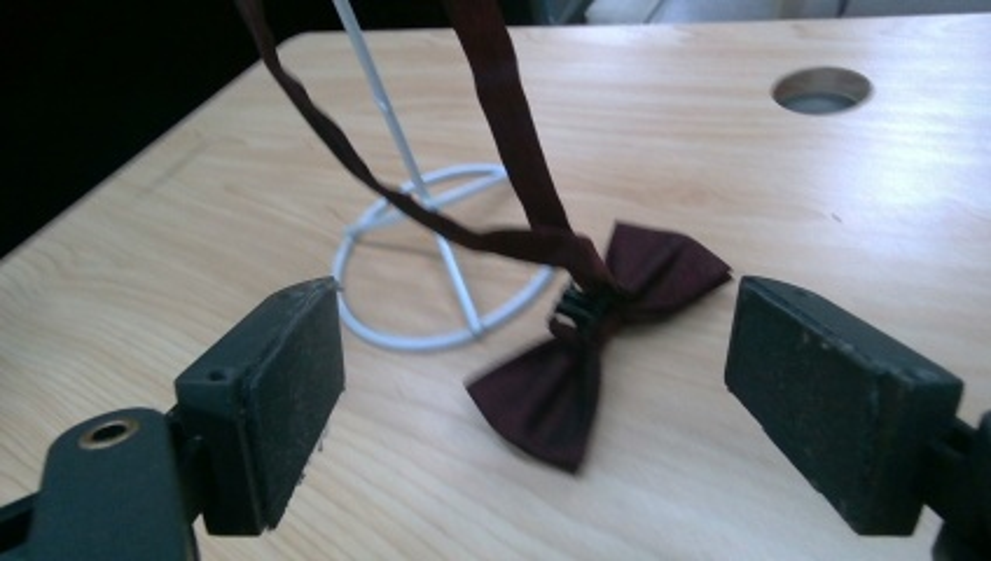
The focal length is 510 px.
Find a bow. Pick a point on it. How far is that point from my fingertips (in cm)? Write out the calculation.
Where the fingertips would meet: at (534, 309), depth: about 11.2 cm
Bow: at (534, 396), depth: about 19.8 cm
Ahead = object depth - fingertip depth = 19.8 - 11.2 = 8.6 cm
Right of the fingertips: about 0.7 cm
Down from the fingertips: about 3.9 cm
Distance = sqrt(ahead^2 + right^2 + down^2) = sqrt(8.6^2 + 0.7^2 + 3.9^2) = 9.5 cm
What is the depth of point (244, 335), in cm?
7.4
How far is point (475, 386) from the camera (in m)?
0.208
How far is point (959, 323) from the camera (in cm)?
18.7
